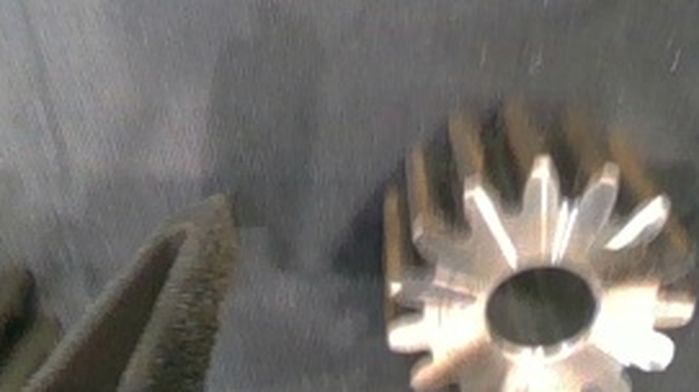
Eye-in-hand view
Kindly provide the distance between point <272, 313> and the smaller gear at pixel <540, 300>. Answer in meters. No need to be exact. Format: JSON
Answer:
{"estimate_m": 0.05}
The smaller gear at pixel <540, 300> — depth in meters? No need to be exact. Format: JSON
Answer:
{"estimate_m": 0.11}
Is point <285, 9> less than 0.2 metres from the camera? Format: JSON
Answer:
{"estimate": true}
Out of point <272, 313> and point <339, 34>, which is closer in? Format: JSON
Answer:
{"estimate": "point <339, 34>"}
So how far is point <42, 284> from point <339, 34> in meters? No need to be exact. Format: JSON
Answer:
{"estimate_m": 0.06}
